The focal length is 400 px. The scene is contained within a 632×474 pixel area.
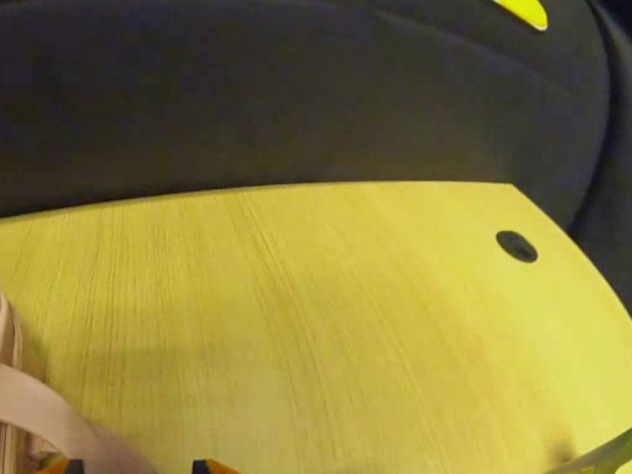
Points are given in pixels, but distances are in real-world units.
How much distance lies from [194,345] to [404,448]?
139 millimetres

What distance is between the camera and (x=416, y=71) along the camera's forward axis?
332mm

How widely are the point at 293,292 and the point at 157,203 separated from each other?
155mm

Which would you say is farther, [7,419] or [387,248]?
[387,248]

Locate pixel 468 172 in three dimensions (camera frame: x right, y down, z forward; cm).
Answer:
(19.9, -9.4, 46.4)

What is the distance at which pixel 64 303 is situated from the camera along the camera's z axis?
0.217m

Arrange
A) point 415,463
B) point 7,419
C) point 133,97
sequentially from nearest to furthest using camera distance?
1. point 7,419
2. point 415,463
3. point 133,97

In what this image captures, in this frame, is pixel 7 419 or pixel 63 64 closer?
pixel 7 419

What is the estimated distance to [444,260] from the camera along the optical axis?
331 millimetres

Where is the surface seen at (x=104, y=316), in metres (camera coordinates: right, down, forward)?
(-0.129, 0.055, 0.215)

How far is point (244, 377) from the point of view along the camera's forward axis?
20.1 cm

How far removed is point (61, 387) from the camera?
169mm

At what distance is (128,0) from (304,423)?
0.307m

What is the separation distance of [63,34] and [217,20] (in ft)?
0.345

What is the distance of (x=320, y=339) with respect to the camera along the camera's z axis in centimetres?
23.3

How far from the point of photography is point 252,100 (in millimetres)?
297

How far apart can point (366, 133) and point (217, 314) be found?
0.788ft

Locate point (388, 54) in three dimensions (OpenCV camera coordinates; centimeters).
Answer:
(8.2, -17.7, 30.9)

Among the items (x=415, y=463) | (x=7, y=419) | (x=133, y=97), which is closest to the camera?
(x=7, y=419)

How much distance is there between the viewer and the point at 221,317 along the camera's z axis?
23.3 cm

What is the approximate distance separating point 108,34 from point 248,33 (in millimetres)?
97

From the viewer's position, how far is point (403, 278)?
0.299 metres
